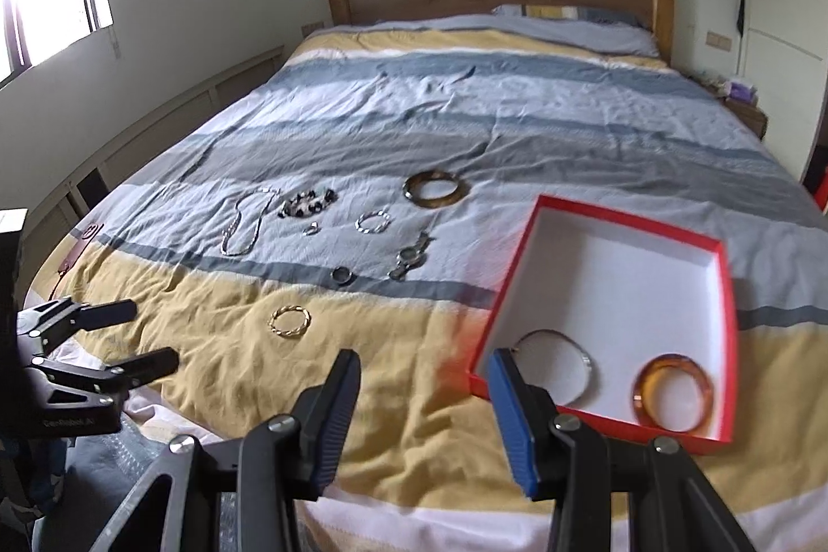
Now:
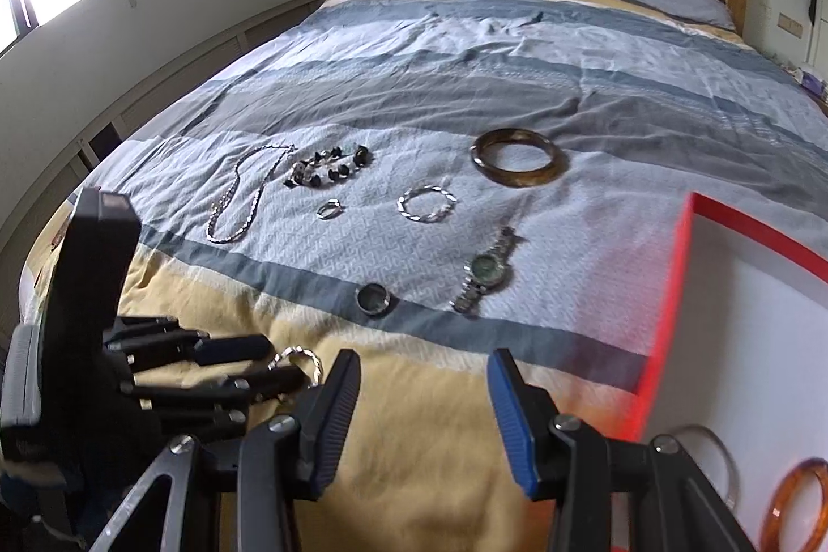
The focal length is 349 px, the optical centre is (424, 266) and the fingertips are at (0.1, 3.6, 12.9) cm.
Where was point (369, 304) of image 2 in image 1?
[339, 278]
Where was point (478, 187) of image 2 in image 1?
[407, 210]
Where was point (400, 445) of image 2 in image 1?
[361, 348]
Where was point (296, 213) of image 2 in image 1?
[288, 233]
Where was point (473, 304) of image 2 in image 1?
[402, 274]
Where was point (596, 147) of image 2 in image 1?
[491, 177]
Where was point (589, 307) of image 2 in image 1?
[472, 269]
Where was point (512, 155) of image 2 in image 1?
[431, 188]
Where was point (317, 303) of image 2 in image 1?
[306, 281]
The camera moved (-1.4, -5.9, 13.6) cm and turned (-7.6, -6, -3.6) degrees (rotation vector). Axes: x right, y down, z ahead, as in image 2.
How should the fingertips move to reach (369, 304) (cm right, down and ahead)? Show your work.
In image 1: (339, 278)
Lens distortion: small
With the camera's turn undone = (339, 278) rotated by (7.6, 6, 3.6) degrees = (377, 228)
Shift in y = 228 - 304 = -76 px
Pixels from centre = 228 - 266 = -38 px
Depth = (focal length · move down - pixels from centre · move ahead) / shift = (349 · (-5.9) - (-38) · 13.6) / (-76) = (-2059.1 - (-516.8)) / (-76) = -1542.3 / (-76) = 20.3 cm
Right of the camera = (x - centre x) · depth / focal length = (369 - 424) · 20.3 / 349 = -3.2 cm
Down from the camera = (y - centre y) · depth / focal length = (304 - 266) · 20.3 / 349 = 2.2 cm
From the fingertips = (right, down, depth) - fingertips = (-3.2, 2.2, 20.3) - (0.1, 3.6, 12.9) = (-3.3, -1.4, 7.4) cm
Is that point where the fingertips would close? no
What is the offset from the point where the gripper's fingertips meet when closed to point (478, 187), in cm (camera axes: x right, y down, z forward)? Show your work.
In image 1: (407, 210)
Lens distortion: too large to triangulate
Depth by eye ≈ 26.1 cm
Right of the camera ≈ 4.2 cm
Down from the camera ≈ -6.0 cm
From the fingertips = (right, down, depth) - fingertips = (4.2, -6.0, 26.1) - (0.1, 3.6, 12.9) = (4.1, -9.6, 13.2) cm
Is that point where the fingertips would close? no
